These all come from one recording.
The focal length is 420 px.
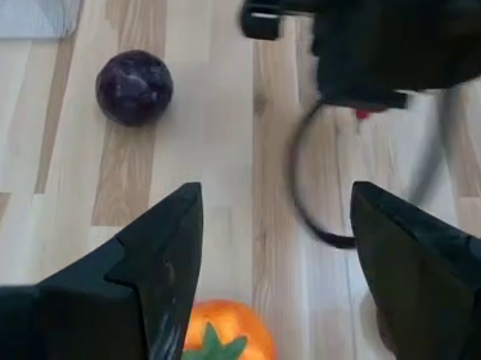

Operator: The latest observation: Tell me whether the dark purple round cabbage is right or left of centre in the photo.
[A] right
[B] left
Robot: B
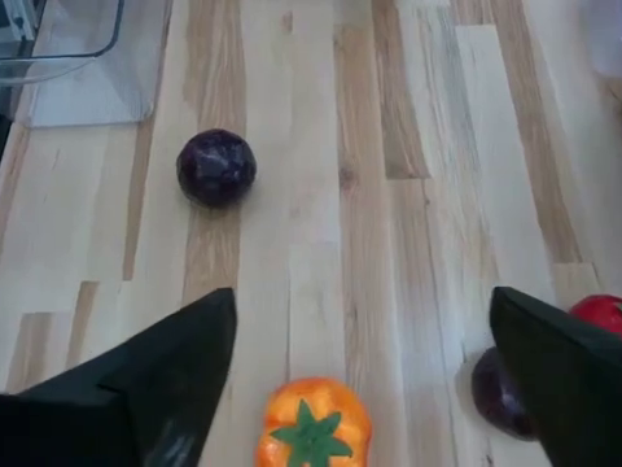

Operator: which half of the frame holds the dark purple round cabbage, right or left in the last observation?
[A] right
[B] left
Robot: B
